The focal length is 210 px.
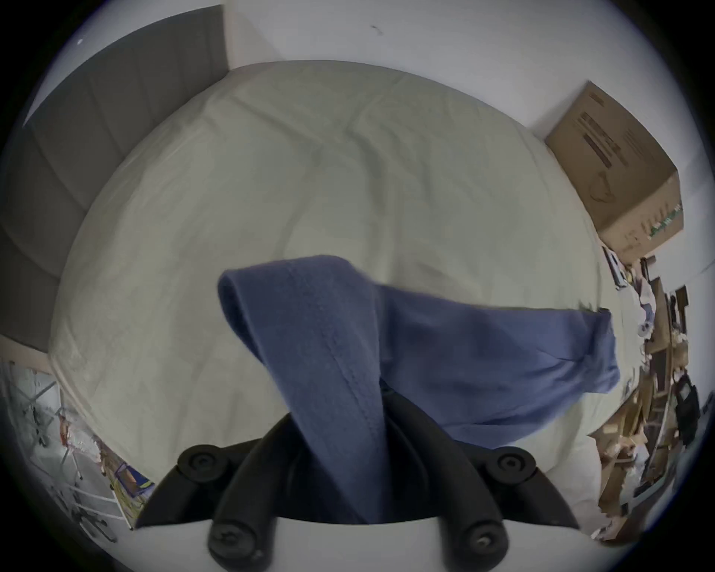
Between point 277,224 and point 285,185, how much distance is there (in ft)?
0.206

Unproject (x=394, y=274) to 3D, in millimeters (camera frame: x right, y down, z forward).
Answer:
(37, -13, 211)

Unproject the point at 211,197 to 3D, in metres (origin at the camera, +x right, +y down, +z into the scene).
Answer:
(-0.194, -0.118, 0.221)

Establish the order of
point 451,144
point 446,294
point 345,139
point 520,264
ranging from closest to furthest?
point 446,294 → point 520,264 → point 345,139 → point 451,144

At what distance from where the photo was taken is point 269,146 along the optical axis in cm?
26.2

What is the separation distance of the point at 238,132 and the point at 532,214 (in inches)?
21.79

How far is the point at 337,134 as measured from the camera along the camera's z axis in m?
0.284

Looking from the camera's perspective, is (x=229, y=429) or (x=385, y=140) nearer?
(x=229, y=429)

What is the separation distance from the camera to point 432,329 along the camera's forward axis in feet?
0.670

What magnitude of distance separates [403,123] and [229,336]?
43.9cm

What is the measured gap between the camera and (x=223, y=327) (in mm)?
173

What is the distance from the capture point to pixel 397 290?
0.208m

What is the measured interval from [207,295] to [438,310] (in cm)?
23.8

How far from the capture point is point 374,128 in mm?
301

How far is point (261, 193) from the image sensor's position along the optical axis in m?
0.228

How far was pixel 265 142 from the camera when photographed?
26.6 centimetres

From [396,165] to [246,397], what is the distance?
33.1 centimetres

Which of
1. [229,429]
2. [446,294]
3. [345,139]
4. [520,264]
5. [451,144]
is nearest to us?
[229,429]

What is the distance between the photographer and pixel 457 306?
20.9 centimetres

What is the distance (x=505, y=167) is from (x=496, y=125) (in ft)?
0.910

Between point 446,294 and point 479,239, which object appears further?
point 479,239

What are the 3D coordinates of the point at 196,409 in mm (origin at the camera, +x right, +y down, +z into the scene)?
(-156, 119, 142)

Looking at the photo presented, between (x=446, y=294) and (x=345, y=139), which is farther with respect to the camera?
(x=345, y=139)
